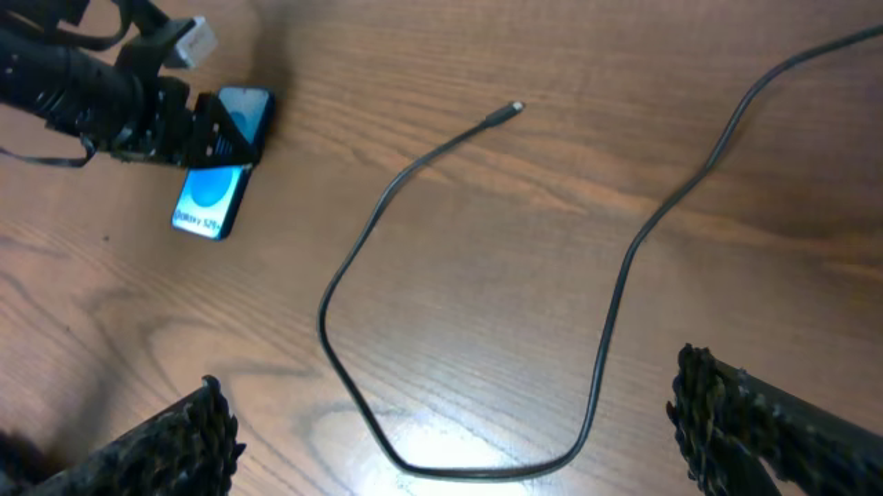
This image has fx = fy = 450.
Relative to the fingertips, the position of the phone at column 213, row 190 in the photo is higher.
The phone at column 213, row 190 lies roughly 16.1 in from the fingertips.
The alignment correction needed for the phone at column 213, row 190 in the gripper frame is 8.6 in left and 2.3 in down.
